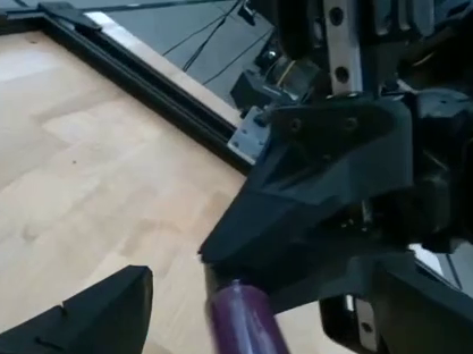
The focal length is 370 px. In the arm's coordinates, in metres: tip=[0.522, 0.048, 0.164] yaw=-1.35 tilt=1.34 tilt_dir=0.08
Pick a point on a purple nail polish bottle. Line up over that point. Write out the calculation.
Purple nail polish bottle: at (252, 345)
Where the gripper would land: (260, 272)
Offset right in the image ~ -0.008 m
Offset up in the image ~ -0.031 m
Image right, in the arm's axes = (cos(yaw), sin(yaw)) = (cos(-1.35), sin(-1.35)) = (0.219, -0.976)
Image up, in the arm's axes = (-sin(yaw), cos(yaw)) = (0.976, 0.219)
Move = offset right * image right + offset up * image up = -0.008 * (0.219, -0.976) + (-0.031) * (0.976, 0.219) = (-0.032, 0.001) m
Goal = tip + move = (0.522, 0.048) + (-0.032, 0.001) = (0.490, 0.049) m
Distance to move = sqrt((-0.032)**2 + 0.001**2) = 0.032 m
Lined up to begin with (within 0.02 m)? 0.032 >= 0.02, so no
